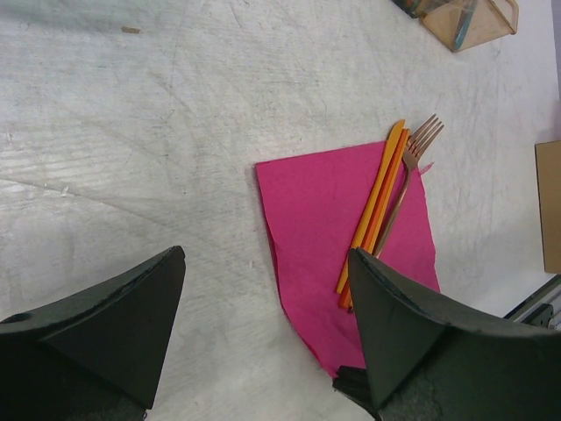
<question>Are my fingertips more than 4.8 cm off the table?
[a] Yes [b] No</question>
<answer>a</answer>
